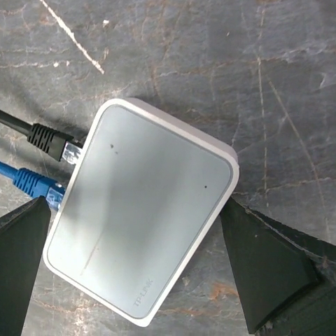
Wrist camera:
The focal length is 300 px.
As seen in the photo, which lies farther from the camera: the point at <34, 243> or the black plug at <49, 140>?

black plug at <49, 140>

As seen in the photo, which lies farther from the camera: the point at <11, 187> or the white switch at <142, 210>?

point at <11, 187>

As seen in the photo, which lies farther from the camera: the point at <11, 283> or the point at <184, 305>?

point at <184, 305>

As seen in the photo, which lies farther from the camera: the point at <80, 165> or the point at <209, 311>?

point at <209, 311>

